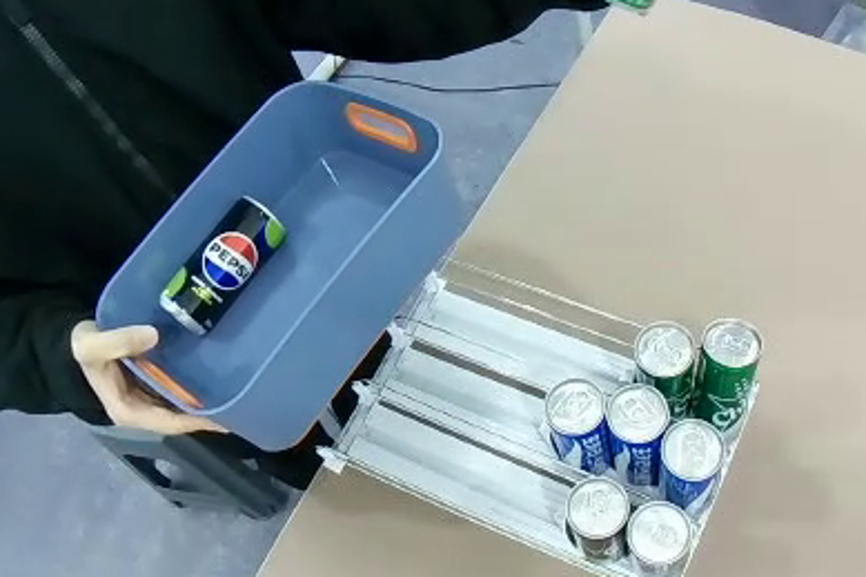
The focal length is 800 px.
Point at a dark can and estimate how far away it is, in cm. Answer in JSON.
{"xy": [214, 275], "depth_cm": 62.8}
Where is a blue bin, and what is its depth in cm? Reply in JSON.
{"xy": [343, 163], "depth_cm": 71.1}
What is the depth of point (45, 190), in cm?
59.4
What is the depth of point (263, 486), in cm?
168.8
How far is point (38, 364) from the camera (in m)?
0.595
